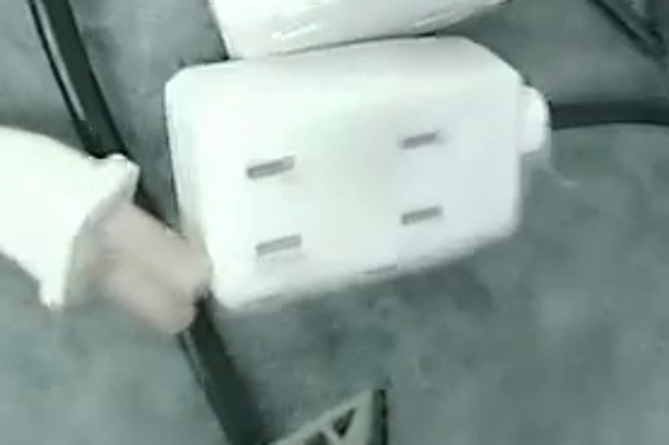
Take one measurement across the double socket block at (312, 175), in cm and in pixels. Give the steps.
Physical size: about 5.1 cm
Opposite edges: (175, 194), (547, 143)
Size in the image = sqrt((547 - 175)^2 + (194 - 143)^2) = 375 px
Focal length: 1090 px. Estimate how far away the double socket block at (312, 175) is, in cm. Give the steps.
Distance = focal length * physical size / size in the image = 1090 * 5.1 / 375 = 14.8 cm
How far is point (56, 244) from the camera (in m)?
0.14
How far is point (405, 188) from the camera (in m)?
0.15
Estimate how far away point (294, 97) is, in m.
0.14
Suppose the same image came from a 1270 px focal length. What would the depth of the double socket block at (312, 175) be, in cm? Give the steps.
Distance = focal length * physical size / size in the image = 1270 * 5.1 / 375 = 17.3 cm
